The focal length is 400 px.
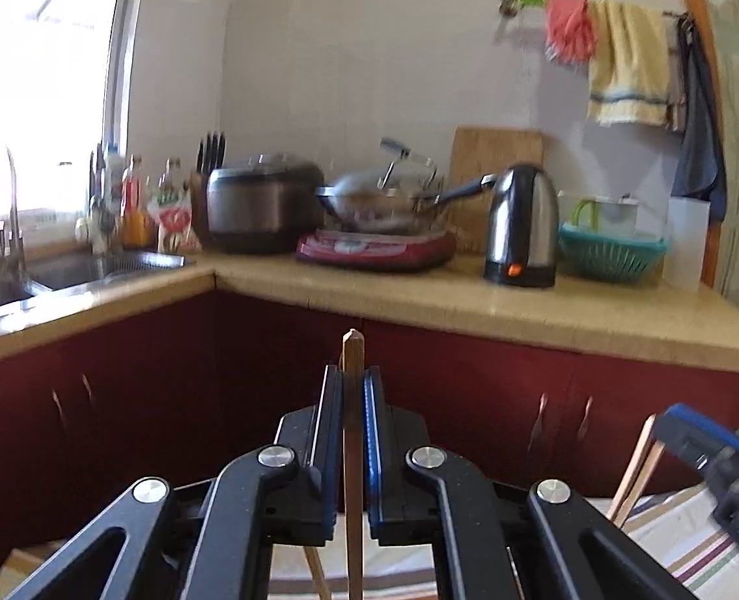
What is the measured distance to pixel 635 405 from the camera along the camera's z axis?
518 mm

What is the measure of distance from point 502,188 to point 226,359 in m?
0.679

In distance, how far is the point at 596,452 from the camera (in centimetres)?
56.1

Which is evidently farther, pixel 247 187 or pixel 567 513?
pixel 247 187

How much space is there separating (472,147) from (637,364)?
0.752 metres

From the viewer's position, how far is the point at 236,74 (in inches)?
52.65

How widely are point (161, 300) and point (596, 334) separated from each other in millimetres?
736

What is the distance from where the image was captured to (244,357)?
2.746ft

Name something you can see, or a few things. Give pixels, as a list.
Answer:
- wooden chopstick (353, 518)

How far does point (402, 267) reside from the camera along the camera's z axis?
0.781 metres

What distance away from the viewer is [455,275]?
0.792m

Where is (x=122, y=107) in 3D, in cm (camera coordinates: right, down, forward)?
(-82.6, -64.1, 104.3)

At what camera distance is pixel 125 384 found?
2.045ft

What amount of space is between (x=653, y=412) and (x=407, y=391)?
0.426 m

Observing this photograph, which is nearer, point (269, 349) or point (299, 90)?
point (269, 349)

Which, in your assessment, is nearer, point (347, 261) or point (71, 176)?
point (347, 261)

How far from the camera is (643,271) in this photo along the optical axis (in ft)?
2.345

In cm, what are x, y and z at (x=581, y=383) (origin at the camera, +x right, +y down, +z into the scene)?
(32.3, 13.0, 54.3)
